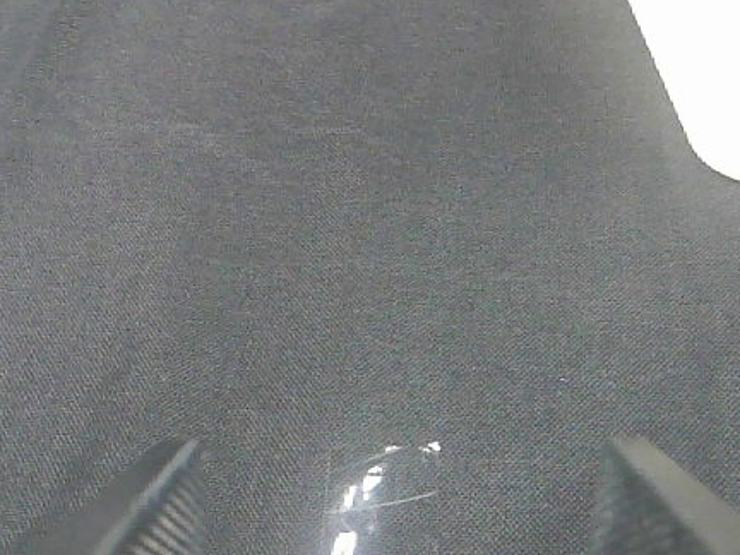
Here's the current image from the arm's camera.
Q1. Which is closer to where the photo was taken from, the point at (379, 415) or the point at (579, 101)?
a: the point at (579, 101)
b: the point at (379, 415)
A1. b

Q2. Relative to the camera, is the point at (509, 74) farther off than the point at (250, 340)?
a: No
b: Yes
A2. b

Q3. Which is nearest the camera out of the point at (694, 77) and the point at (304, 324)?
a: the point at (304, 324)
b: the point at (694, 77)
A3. a

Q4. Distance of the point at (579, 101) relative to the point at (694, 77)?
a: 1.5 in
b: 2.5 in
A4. b

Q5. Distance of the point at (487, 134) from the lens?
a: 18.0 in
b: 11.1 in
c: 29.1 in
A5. a

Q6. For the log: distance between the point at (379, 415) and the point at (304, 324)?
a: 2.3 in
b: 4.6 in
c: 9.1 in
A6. a

